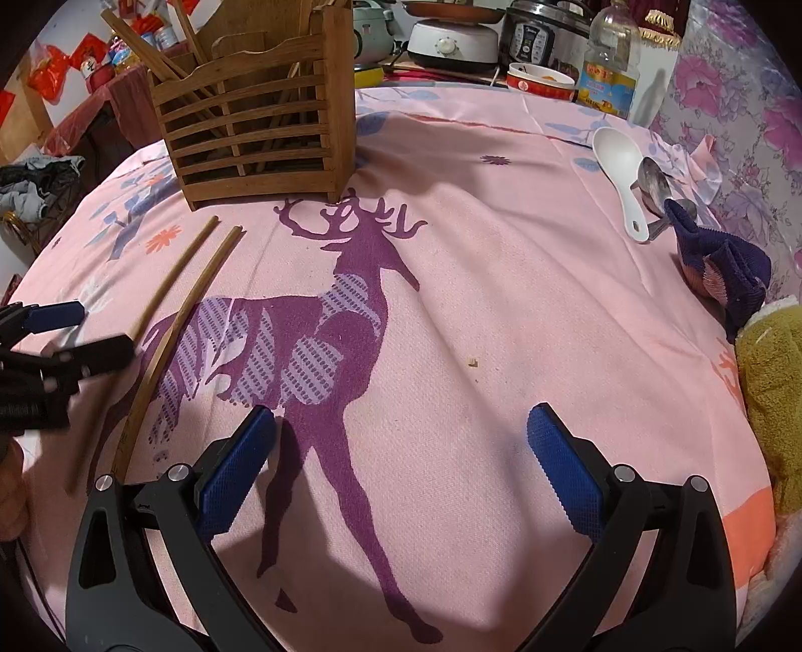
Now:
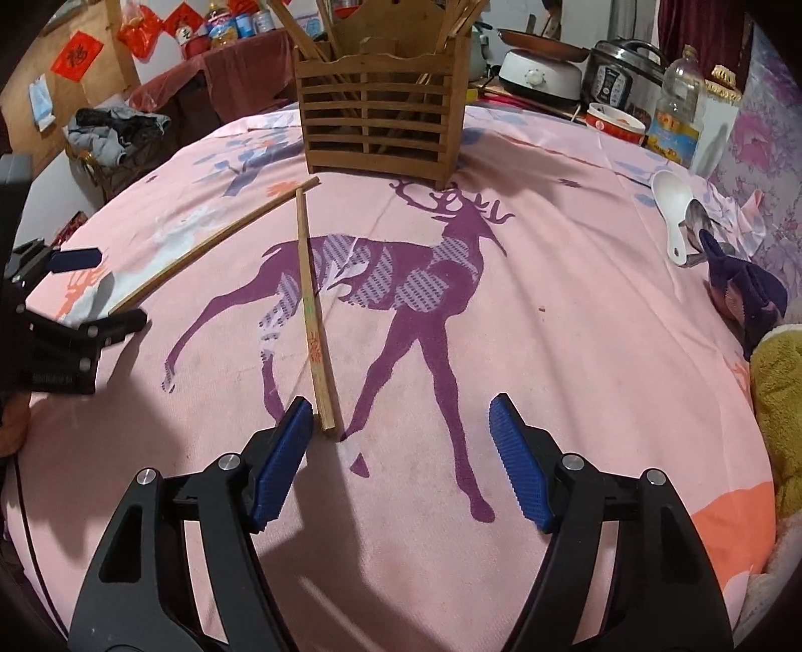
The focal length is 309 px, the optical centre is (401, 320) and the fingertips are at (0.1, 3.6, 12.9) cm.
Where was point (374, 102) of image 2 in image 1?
[239, 114]
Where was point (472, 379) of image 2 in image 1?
[386, 488]
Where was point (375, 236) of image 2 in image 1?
[253, 293]
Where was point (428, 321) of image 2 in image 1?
[322, 417]
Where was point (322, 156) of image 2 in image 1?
[199, 189]
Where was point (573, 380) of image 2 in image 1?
[524, 462]
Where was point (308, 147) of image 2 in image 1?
[183, 182]
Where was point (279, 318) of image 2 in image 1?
[165, 430]
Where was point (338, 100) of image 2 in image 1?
[201, 120]
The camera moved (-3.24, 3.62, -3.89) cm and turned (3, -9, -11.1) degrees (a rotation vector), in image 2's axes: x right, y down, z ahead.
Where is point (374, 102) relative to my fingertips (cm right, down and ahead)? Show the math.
In image 1: (239, 114)
Lens distortion: too large to triangulate
Estimated depth ≈ 20.5 cm
Right of the camera ≈ -2.2 cm
Down from the camera ≈ -17.7 cm
From the fingertips = (right, down, depth) - fingertips = (-2.2, -17.7, 20.5) - (0.1, 3.6, 12.9) = (-2.3, -21.3, 7.6) cm
Would the fingertips close on that exact spot? no
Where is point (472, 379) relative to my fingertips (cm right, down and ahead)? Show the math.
In image 1: (386, 488)
Lens distortion: too large to triangulate
Estimated depth ≈ 12.9 cm
Right of the camera ≈ 3.1 cm
Down from the camera ≈ 2.6 cm
From the fingertips = (right, down, depth) - fingertips = (3.1, 2.6, 12.9) - (0.1, 3.6, 12.9) = (3.0, -1.0, 0.0) cm
Would the fingertips close on that exact spot? maybe
